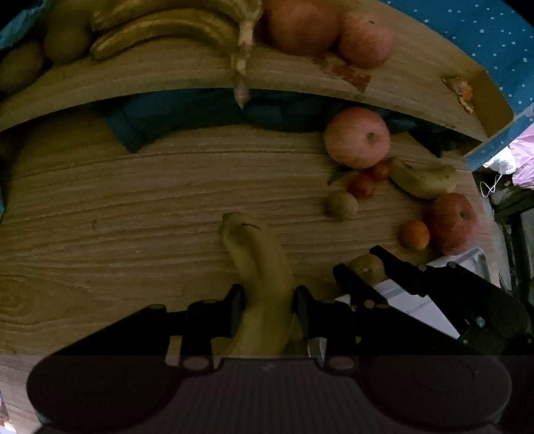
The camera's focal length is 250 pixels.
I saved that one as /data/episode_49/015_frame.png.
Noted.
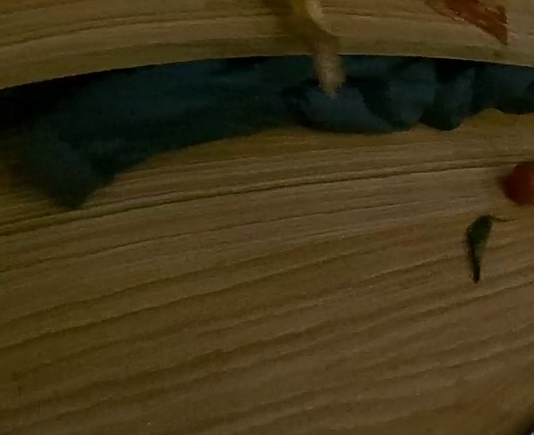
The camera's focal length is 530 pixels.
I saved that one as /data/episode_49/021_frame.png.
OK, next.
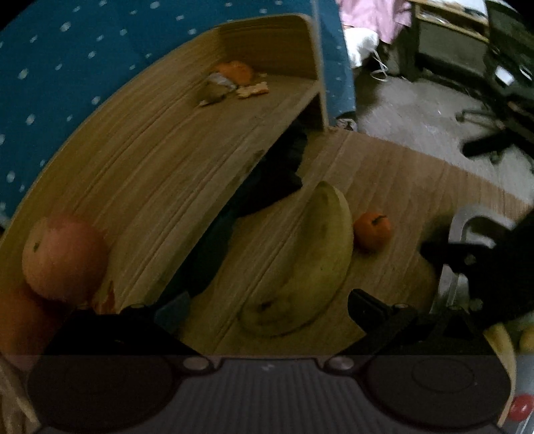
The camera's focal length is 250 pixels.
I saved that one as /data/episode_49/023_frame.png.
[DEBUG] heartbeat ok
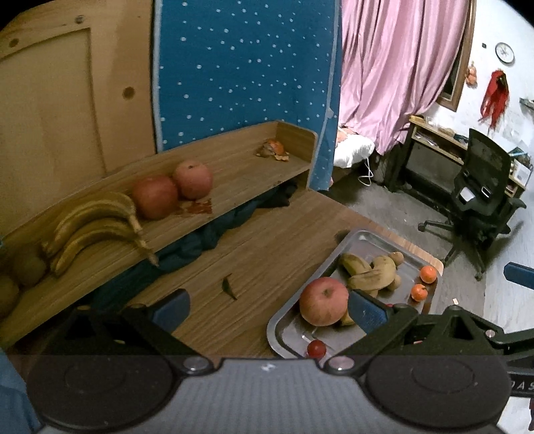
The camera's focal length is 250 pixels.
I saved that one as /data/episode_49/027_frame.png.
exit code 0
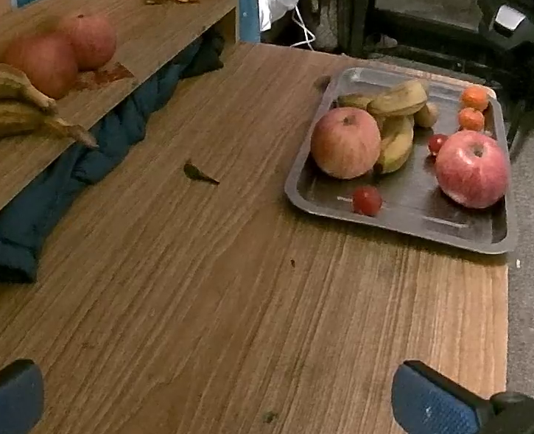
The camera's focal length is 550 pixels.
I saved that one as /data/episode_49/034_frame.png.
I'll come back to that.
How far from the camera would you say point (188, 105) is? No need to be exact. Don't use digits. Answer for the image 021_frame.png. twenty centimetres
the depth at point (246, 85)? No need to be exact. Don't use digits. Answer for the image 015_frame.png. sixteen centimetres
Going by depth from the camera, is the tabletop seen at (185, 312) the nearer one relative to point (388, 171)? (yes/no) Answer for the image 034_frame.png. yes
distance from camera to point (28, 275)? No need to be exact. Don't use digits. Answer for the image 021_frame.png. nineteen centimetres
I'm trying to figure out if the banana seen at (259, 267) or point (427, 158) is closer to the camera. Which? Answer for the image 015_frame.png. the banana seen at (259, 267)
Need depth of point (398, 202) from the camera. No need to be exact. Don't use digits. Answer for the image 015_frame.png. twenty-five centimetres
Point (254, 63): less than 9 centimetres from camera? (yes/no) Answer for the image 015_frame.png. no
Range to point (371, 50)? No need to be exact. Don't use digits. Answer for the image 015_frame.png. seventeen centimetres
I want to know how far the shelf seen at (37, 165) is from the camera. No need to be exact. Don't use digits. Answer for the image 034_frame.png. thirty-eight centimetres
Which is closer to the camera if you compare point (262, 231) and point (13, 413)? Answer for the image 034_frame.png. point (13, 413)
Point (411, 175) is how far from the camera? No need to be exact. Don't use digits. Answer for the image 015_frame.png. twenty-four centimetres
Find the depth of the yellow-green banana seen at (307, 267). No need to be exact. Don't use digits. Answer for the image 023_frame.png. sixteen centimetres
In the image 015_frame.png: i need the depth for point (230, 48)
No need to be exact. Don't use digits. fifteen centimetres
